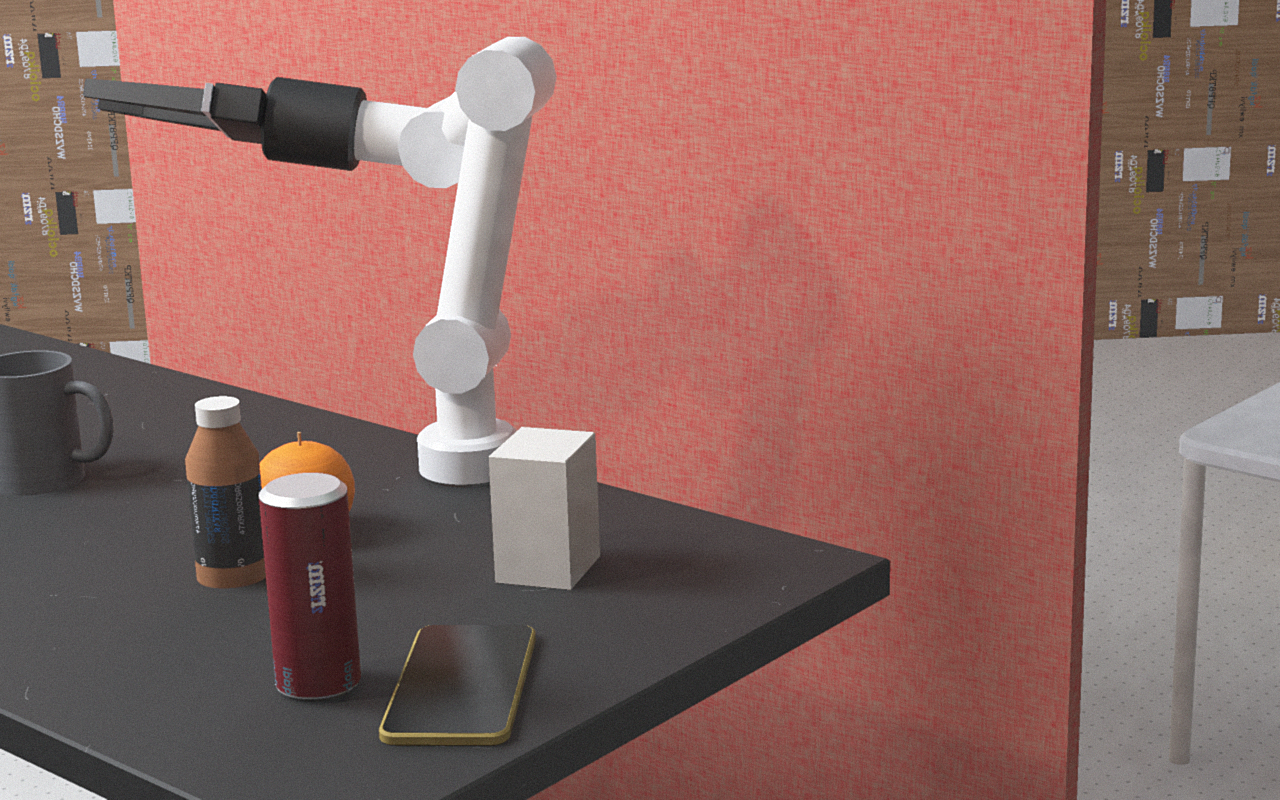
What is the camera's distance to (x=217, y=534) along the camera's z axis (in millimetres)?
1494

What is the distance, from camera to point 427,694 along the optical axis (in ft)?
4.310

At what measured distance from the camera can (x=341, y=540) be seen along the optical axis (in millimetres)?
1304

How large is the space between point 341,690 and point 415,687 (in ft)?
0.152

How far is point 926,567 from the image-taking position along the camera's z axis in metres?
1.820

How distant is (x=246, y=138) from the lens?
1715 mm

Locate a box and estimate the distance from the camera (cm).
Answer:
(544, 507), 147.1 cm

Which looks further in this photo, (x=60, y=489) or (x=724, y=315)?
(x=724, y=315)

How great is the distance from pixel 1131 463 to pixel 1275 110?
1092 mm

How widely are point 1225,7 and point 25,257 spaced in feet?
8.648

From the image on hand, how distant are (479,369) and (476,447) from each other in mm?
64

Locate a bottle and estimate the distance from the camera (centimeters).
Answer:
[224, 497], 148.6 centimeters

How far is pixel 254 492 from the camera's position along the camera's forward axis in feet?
4.918

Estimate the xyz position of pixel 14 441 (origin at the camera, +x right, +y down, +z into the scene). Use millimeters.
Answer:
(-491, 33, 1687)

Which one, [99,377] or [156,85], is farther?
[99,377]

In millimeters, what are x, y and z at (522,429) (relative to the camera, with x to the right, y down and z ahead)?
(-83, 21, 1523)

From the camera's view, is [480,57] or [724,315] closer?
[480,57]

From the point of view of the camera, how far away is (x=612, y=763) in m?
2.136

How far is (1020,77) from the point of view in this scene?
5.389 ft
